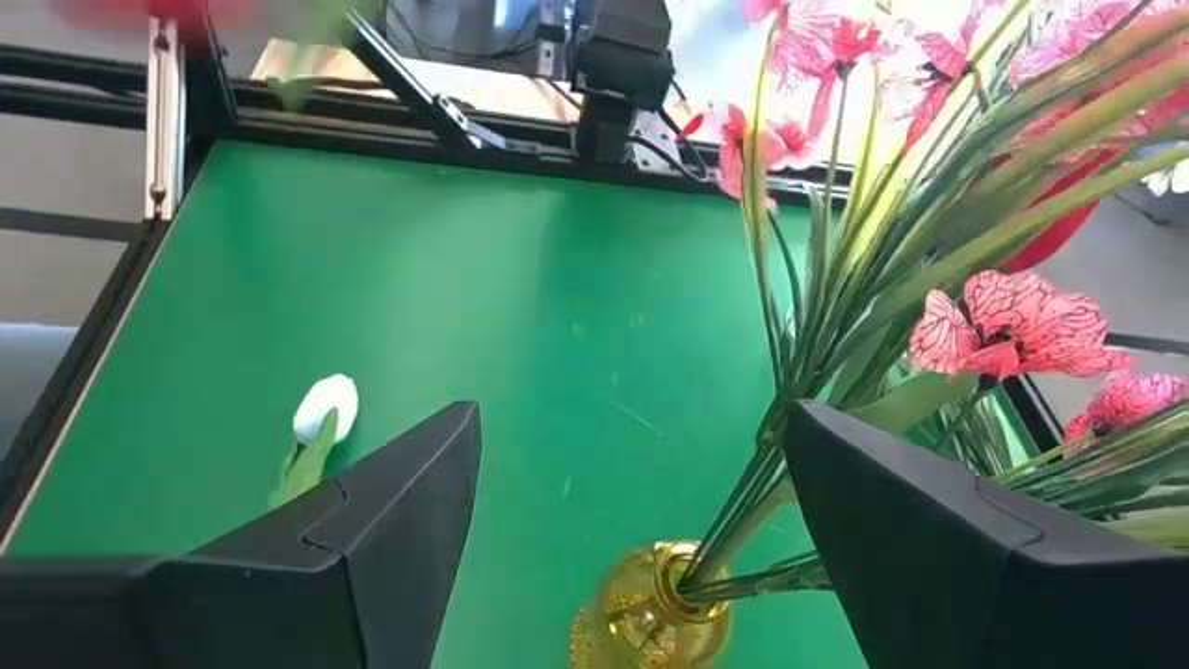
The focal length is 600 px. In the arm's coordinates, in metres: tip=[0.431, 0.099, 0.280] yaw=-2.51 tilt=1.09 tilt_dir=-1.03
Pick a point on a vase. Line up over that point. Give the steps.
Vase: at (641, 629)
Spot straight below the gripper: below the picture
Gap right in the picture ~ 0.045 m
Gap up in the picture ~ 0.018 m
Picture right, in the arm's axes = (cos(yaw), sin(yaw)) = (cos(-2.51), sin(-2.51)) = (-0.807, -0.590)
Picture up, in the arm's axes = (-sin(yaw), cos(yaw)) = (0.590, -0.807)
Move = gap right * picture right + gap up * picture up = 0.045 * (-0.807, -0.590) + 0.018 * (0.590, -0.807) = (-0.026, -0.041) m
New position = tip + move = (0.431, 0.099) + (-0.026, -0.041) = (0.405, 0.058) m
Length of the move = sqrt((-0.026)**2 + (-0.041)**2) = 0.049 m
Lined up before moving (within 0.02 m)? 0.049 >= 0.02, so no
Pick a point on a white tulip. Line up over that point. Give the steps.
White tulip: at (331, 393)
Spot straight below the gripper: below the picture
Gap right in the picture ~ -0.132 m
Gap up in the picture ~ 0.156 m
Picture right, in the arm's axes = (cos(yaw), sin(yaw)) = (cos(-2.51), sin(-2.51)) = (-0.807, -0.590)
Picture up, in the arm's axes = (-sin(yaw), cos(yaw)) = (0.590, -0.807)
Move = gap right * picture right + gap up * picture up = -0.132 * (-0.807, -0.590) + 0.156 * (0.590, -0.807) = (0.199, -0.048) m
New position = tip + move = (0.431, 0.099) + (0.199, -0.048) = (0.630, 0.051) m
Length of the move = sqrt(0.199**2 + (-0.048)**2) = 0.205 m
Lined up before moving (within 0.02 m)? 0.205 >= 0.02, so no
